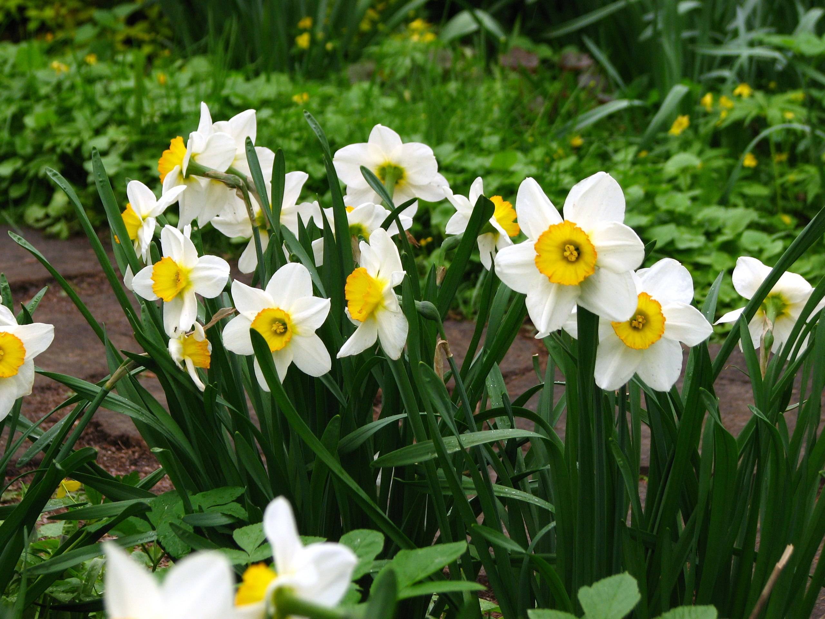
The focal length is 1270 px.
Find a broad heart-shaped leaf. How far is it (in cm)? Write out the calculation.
Location: (424, 561)
Opposite edges: (395, 573), (466, 545)
Size in pixels = sqrt((466 - 395)**2 + (573 - 545)**2) = 76 px
Physical size ~ 3.8 cm
Depth = focal length * physical size / size in pixels = 1270 * 3.8 / 76 = 63.5 cm
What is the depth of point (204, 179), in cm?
84.3
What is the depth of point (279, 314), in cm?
75.6
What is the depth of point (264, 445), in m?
0.793
